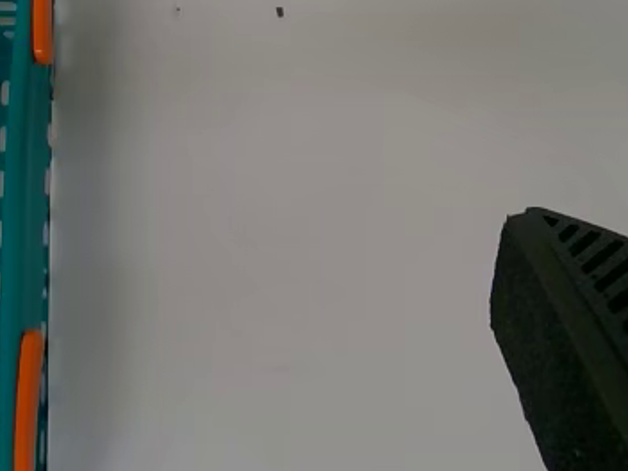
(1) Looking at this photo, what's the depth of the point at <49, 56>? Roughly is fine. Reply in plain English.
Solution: It's about 32cm away.
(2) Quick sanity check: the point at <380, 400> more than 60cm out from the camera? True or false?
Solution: false
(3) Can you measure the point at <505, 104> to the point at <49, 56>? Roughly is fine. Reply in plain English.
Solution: Close to 24cm.
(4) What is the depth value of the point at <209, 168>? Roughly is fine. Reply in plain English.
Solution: That's 37cm.
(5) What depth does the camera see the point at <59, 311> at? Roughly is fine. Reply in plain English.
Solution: 36cm or so.
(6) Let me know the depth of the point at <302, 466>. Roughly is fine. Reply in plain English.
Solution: The depth is 35cm.
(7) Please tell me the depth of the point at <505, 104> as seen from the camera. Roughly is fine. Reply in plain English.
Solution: Estimated at 38cm.
